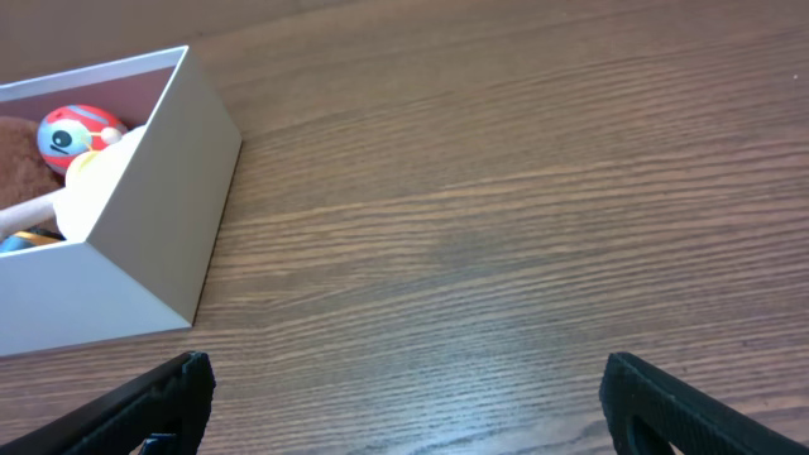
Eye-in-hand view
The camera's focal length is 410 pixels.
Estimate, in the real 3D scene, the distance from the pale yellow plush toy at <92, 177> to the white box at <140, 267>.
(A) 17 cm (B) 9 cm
B
